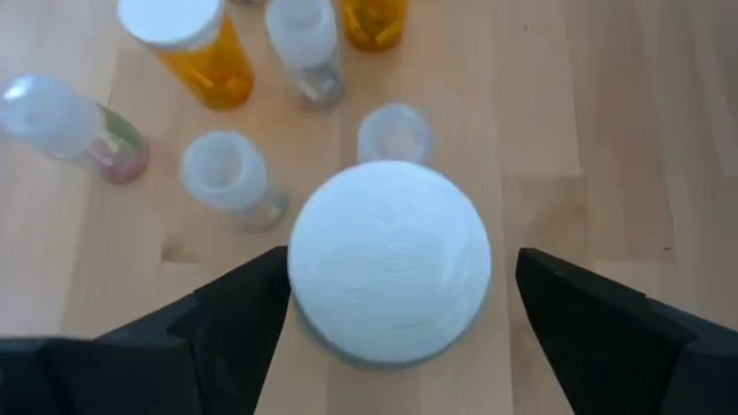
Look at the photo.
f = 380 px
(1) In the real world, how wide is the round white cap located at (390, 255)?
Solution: 4.7 cm.
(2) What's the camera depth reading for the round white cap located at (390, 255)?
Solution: 8.6 cm.
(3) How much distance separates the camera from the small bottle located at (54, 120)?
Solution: 15.9 cm.
